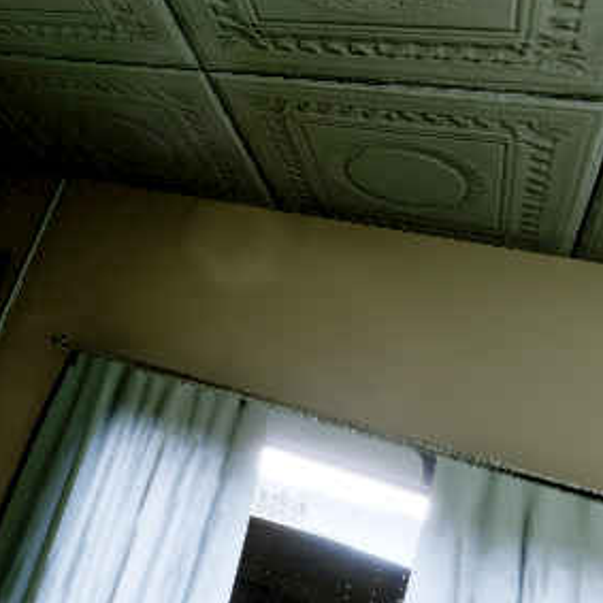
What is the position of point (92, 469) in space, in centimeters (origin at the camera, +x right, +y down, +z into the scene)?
(-72, 55, 238)

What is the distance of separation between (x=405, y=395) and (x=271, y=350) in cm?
47

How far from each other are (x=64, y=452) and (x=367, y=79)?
166cm

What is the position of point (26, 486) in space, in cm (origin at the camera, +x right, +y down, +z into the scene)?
(-97, 63, 242)

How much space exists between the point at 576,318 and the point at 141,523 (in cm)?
152

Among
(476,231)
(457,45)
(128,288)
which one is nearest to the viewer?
(457,45)

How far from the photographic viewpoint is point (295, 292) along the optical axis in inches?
98.4

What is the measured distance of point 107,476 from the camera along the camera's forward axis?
2.37m

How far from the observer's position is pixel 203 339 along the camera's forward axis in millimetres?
2513

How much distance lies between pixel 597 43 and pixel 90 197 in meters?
2.09

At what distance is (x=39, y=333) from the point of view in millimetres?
2654

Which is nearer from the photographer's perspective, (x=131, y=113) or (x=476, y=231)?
(x=131, y=113)

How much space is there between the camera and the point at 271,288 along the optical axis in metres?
2.52

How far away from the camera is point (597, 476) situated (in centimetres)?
216

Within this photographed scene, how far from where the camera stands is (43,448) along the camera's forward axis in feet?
8.04

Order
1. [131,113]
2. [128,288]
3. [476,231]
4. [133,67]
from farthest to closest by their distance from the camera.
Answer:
[128,288] → [476,231] → [131,113] → [133,67]

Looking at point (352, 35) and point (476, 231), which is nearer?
point (352, 35)

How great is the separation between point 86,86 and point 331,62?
2.85 feet

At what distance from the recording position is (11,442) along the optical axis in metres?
2.54

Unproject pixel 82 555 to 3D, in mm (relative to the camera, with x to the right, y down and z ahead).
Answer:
(-728, 798, 2318)

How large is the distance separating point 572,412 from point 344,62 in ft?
4.18

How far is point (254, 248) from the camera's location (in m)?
2.58

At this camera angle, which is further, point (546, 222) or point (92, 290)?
point (92, 290)
